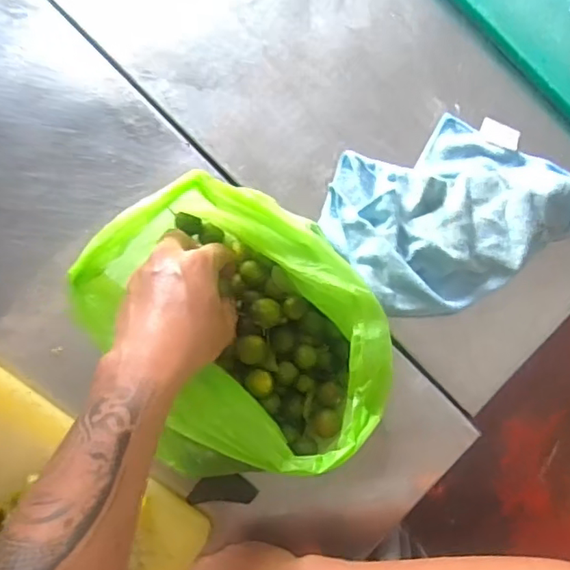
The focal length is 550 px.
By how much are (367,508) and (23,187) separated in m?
0.458

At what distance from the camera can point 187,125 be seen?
590mm

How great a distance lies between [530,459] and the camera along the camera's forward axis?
1.246 metres

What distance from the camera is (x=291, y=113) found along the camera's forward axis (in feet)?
1.935

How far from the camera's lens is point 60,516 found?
12.15 inches

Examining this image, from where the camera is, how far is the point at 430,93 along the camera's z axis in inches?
23.08

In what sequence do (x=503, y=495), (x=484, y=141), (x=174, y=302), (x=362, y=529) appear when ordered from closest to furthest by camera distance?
(x=174, y=302)
(x=362, y=529)
(x=484, y=141)
(x=503, y=495)

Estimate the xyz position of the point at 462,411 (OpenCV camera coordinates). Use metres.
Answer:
(0.183, 0.131, 0.525)

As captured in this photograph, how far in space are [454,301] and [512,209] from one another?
113 millimetres

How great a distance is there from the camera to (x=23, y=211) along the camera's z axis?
0.588 metres

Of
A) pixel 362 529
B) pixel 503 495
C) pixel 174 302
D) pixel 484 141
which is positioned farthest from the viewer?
pixel 503 495

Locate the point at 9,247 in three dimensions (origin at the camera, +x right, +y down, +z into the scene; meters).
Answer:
(-0.257, -0.031, 0.586)

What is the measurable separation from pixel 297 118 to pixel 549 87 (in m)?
0.267

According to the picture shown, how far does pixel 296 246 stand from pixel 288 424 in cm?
16.7

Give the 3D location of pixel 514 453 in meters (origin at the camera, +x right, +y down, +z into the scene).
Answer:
(0.577, 0.422, 1.252)

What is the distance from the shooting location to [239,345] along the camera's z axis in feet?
1.641

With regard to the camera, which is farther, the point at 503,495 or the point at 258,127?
the point at 503,495

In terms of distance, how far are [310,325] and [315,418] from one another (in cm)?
9.0

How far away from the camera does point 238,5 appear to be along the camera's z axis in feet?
2.008

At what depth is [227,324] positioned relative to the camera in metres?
0.436

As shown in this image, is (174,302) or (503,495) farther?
(503,495)

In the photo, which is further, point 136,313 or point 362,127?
point 362,127

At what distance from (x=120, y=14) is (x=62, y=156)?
6.19 inches
